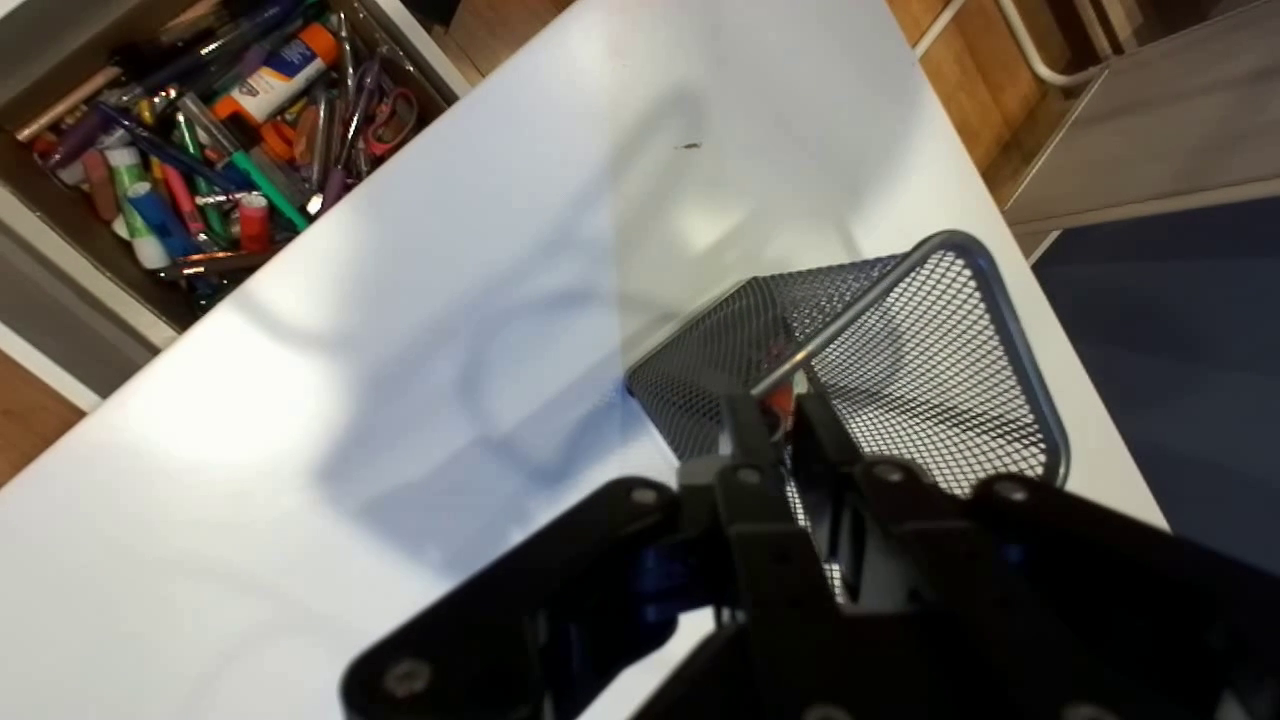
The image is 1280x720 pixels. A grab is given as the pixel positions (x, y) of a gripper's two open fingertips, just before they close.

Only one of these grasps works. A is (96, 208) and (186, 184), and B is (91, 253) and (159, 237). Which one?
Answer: A

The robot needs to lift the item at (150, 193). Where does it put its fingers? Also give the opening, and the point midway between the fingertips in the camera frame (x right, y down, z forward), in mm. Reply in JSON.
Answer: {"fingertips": [[111, 210], [180, 198]], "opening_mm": 40, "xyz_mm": [-332, -106, 488]}

